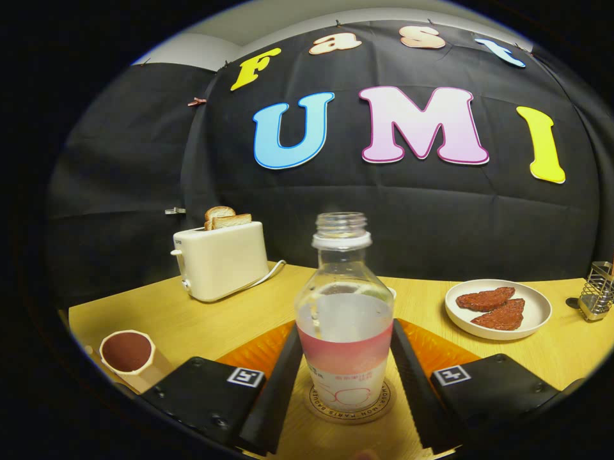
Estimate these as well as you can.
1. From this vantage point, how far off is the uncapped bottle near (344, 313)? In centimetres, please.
9.6
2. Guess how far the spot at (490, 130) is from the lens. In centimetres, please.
31.9
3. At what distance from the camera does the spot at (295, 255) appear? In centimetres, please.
65.9
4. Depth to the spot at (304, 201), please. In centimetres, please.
61.7
